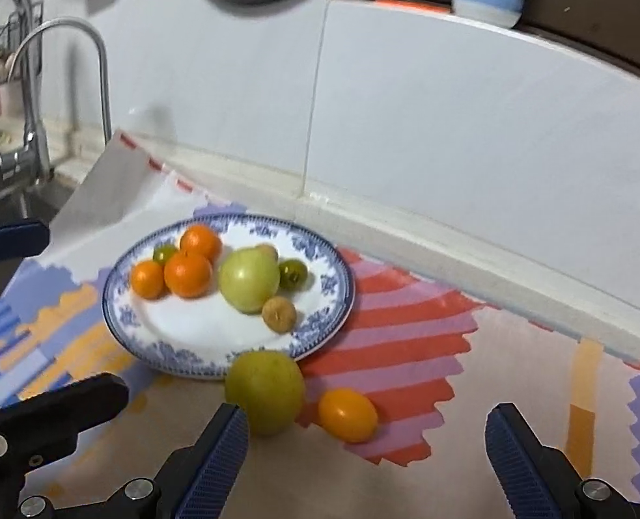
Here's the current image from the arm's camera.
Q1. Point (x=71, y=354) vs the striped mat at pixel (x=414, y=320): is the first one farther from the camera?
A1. No

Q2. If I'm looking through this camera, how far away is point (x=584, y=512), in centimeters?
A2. Around 5.5 cm.

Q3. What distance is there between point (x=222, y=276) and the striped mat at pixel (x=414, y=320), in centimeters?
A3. The distance is about 16.2 cm.

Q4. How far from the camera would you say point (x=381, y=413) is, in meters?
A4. Its depth is about 0.250 m.

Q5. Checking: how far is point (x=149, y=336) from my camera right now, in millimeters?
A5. The camera is 278 mm from point (x=149, y=336).

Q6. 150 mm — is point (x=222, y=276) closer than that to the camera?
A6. No

